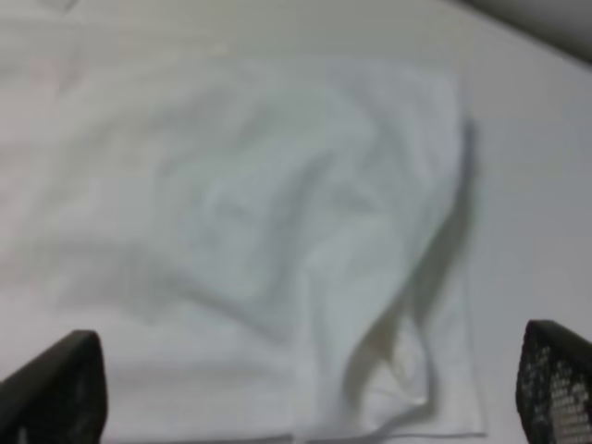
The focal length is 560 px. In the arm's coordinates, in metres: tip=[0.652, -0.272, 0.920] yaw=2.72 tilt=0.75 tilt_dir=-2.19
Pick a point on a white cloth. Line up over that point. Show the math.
White cloth: at (231, 216)
Going straight down, the gripper lands at: (245, 401)
Gap right in the picture ≈ -0.009 m
Gap up in the picture ≈ 0.097 m
Picture right, in the arm's axes = (cos(yaw), sin(yaw)) = (cos(2.72), sin(2.72)) = (-0.912, 0.409)
Picture up, in the arm's axes = (-sin(yaw), cos(yaw)) = (-0.409, -0.912)
Move = gap right * picture right + gap up * picture up = -0.009 * (-0.912, 0.409) + 0.097 * (-0.409, -0.912) = (-0.031, -0.092) m
New position = tip + move = (0.652, -0.272) + (-0.031, -0.092) = (0.621, -0.364) m
Distance to move = sqrt((-0.031)^2 + (-0.092)^2) = 0.097 m
Lined up to begin with (within 0.02 m)? 0.097 >= 0.02, so no
